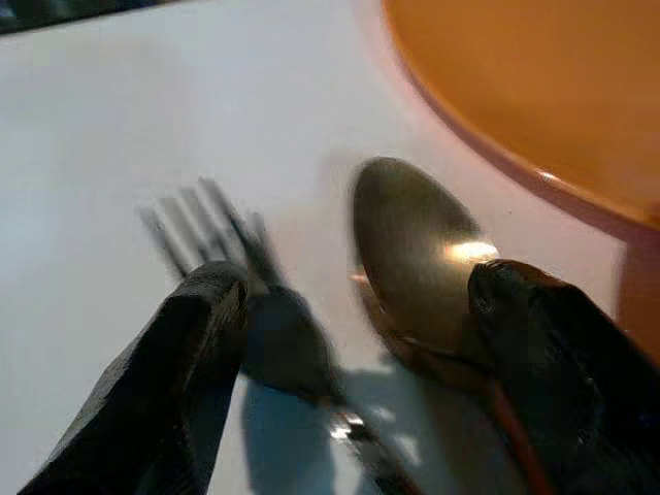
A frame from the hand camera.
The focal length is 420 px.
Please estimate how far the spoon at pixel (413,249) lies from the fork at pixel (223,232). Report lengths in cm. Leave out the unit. 6.3
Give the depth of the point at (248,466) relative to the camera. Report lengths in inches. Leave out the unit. 4.1
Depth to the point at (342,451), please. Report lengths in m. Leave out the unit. 0.107
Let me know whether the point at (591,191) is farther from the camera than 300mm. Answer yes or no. No.
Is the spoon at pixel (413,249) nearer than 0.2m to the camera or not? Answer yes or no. Yes.
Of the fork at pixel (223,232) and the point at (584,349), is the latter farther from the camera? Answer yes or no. No.
